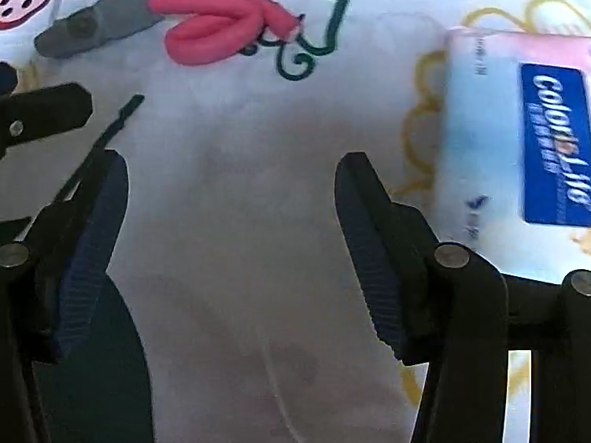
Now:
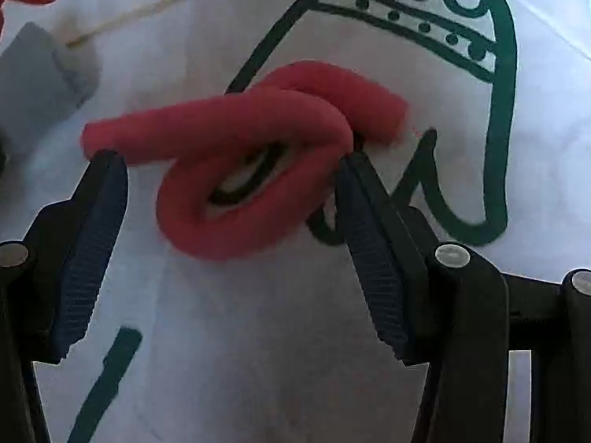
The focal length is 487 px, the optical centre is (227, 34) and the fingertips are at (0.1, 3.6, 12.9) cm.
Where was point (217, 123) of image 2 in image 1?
out of view
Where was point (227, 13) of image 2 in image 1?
out of view
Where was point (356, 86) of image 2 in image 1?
[268, 1]
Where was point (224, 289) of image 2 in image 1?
[192, 75]
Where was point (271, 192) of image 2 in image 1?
[222, 36]
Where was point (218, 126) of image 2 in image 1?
[198, 5]
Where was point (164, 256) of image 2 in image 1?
[164, 63]
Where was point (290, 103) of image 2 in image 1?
out of view
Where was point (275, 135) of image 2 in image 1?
[227, 12]
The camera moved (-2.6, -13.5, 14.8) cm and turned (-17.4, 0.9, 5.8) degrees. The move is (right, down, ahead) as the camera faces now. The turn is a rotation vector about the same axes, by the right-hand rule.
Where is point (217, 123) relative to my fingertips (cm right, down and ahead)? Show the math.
Same point in image 1: out of view, so can't triangulate
Depth by eye: about 13.6 cm
Right of the camera = (x - centre x) * depth / focal length = (217 - 227) * 13.6 / 487 = -0.3 cm
Down from the camera = (y - centre y) * depth / focal length = (123 - 34) * 13.6 / 487 = 2.5 cm
From the fingertips = (right, down, depth) - fingertips = (-0.3, 2.5, 13.6) - (0.1, 3.6, 12.9) = (-0.4, -1.1, 0.7) cm
Would the fingertips close on that exact spot? maybe
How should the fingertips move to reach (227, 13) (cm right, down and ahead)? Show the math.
Same point in image 1: out of view, so can't triangulate
Depth by eye: about 17.4 cm
Right of the camera = (x - centre x) * depth / focal length = (227 - 227) * 17.4 / 487 = 0.0 cm
Down from the camera = (y - centre y) * depth / focal length = (13 - 34) * 17.4 / 487 = -0.8 cm
From the fingertips = (right, down, depth) - fingertips = (0.0, -0.8, 17.4) - (0.1, 3.6, 12.9) = (-0.1, -4.4, 4.5) cm
Would the fingertips close on that exact spot? no
